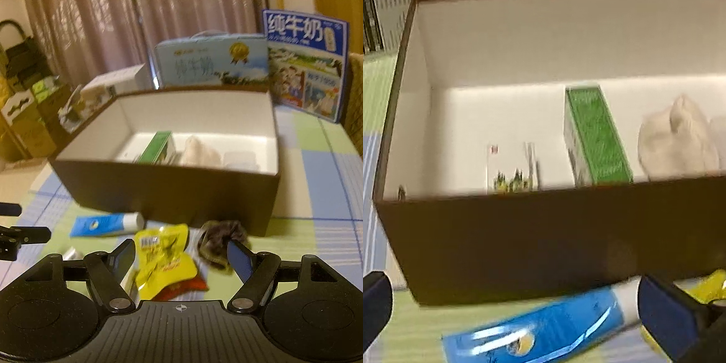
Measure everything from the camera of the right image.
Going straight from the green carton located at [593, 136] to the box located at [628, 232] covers 4.1 inches.
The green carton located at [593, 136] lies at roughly 13.8 inches from the camera.
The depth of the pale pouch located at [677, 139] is 13.8 inches.
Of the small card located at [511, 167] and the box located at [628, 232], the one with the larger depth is the small card.
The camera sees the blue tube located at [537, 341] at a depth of 11.6 inches.
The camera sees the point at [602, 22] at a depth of 17.1 inches.
